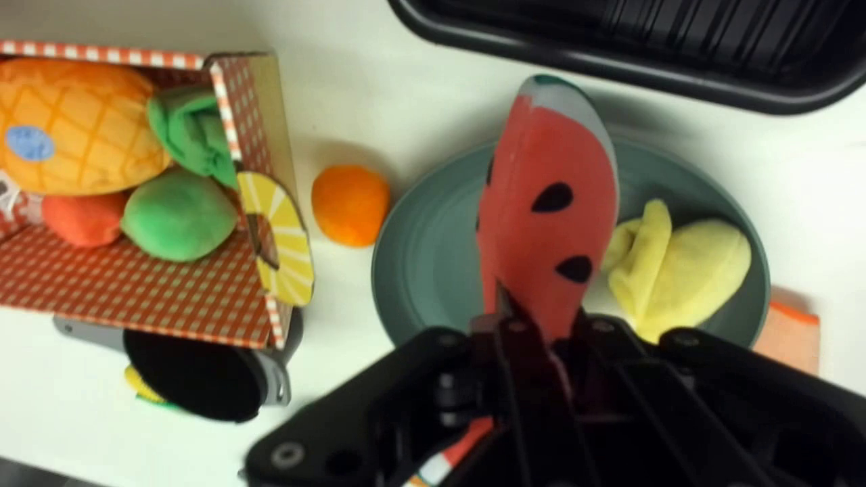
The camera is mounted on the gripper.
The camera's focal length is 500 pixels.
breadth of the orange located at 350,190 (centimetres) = 5
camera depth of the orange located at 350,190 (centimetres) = 31
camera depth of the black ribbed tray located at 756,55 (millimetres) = 255
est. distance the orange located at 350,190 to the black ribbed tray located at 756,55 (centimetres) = 23
